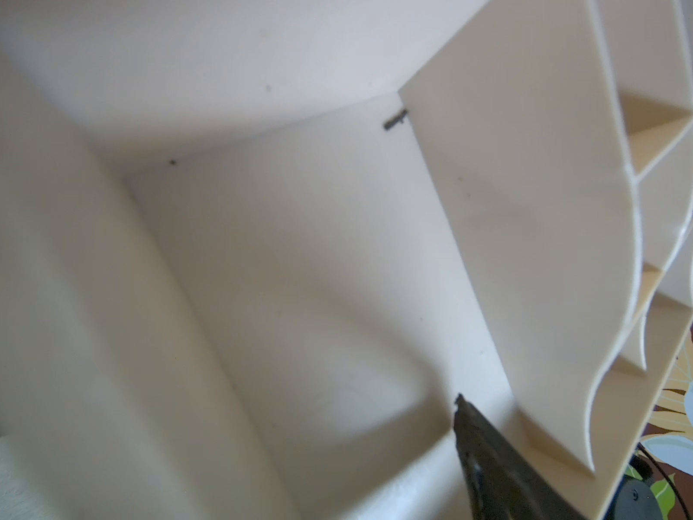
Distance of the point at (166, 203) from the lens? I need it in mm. 68 millimeters, roughly.
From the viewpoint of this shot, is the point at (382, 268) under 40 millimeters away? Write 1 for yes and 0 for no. 0
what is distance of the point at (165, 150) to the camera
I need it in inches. Roughly 2.6 inches from the viewpoint.
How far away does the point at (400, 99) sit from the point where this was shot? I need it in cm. Somewhere near 9.1 centimeters.
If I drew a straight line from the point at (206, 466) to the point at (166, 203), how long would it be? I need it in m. It comes to 0.054 meters.
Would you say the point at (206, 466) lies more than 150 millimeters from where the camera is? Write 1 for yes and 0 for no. 0
